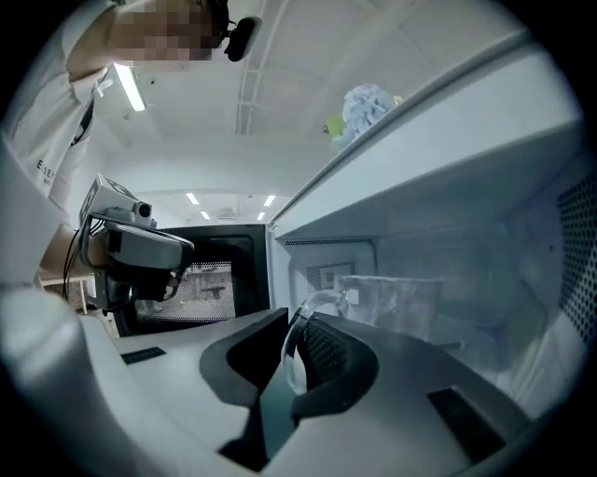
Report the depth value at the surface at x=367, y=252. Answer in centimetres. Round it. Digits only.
32
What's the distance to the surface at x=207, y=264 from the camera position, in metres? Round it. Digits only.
0.22
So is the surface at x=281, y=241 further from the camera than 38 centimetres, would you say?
No
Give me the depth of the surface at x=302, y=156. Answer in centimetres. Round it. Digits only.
276
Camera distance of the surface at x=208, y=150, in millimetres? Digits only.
2103
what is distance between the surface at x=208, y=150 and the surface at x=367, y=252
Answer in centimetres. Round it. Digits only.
306
